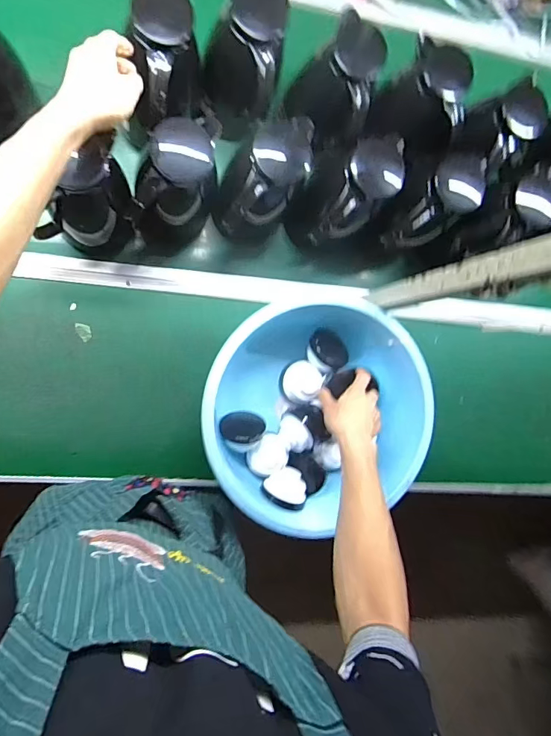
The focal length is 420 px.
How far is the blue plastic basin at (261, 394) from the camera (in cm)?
69.9
